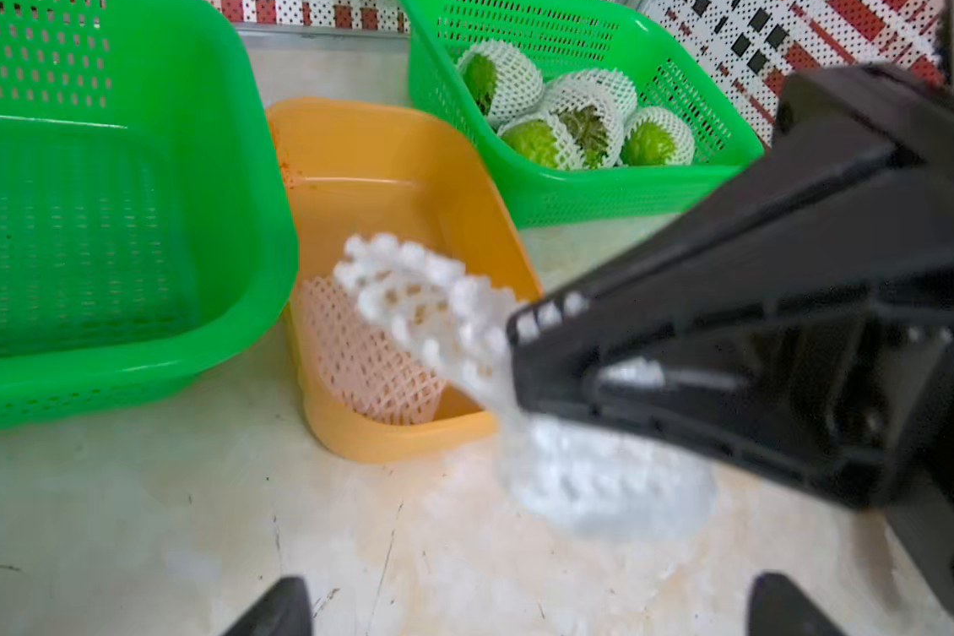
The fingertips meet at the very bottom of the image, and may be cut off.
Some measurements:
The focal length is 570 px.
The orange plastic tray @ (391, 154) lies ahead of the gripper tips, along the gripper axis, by fifteen inches.
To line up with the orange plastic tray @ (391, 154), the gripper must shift left.
